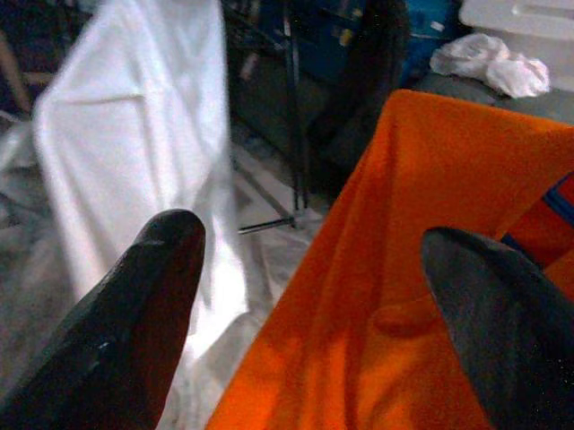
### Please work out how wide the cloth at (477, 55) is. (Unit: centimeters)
9.8 centimetres

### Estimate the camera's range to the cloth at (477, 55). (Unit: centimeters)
78.1 centimetres

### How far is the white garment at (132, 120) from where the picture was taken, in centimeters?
34.3 centimetres

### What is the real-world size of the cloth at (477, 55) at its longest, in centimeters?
23.4 centimetres

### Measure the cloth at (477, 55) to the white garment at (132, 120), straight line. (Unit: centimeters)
75.5 centimetres

